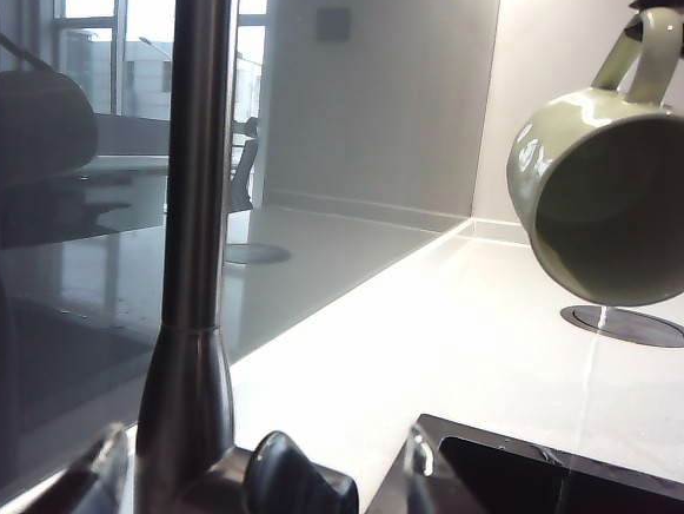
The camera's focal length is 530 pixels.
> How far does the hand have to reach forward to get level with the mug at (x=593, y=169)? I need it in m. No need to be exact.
0.22 m
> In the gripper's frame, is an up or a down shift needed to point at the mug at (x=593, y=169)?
down
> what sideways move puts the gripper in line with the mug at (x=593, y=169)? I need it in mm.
right by 163 mm
